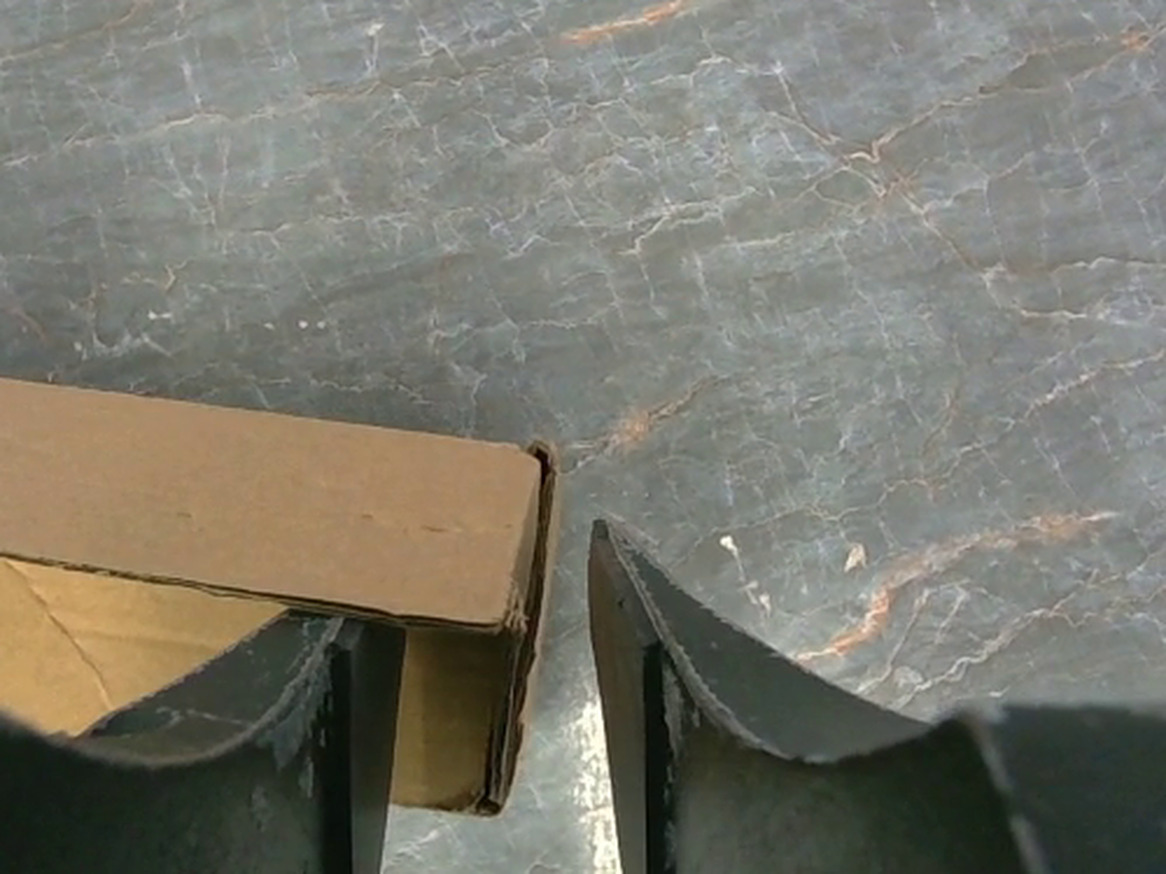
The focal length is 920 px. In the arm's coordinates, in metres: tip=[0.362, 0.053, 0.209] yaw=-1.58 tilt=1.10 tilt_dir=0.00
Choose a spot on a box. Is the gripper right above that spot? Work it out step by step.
Box: at (38, 553)
Where the gripper would land: (495, 544)
Offset right in the picture ≈ -0.074 m
Offset up in the picture ≈ -0.002 m
Picture right, in the arm's axes = (cos(yaw), sin(yaw)) = (cos(-1.58), sin(-1.58)) = (-0.009, -1.000)
Picture up, in the arm's axes = (-sin(yaw), cos(yaw)) = (1.000, -0.009)
Move = offset right × picture right + offset up × picture up = -0.074 × (-0.009, -1.000) + (-0.002) × (1.000, -0.009) = (-0.001, 0.074) m
Target = tip + move = (0.362, 0.053) + (-0.001, 0.074) = (0.361, 0.127) m
Length of the move = √((-0.001)² + 0.074²) = 0.074 m
Lined up (within 0.02 m)? 0.074 ≥ 0.02, so no
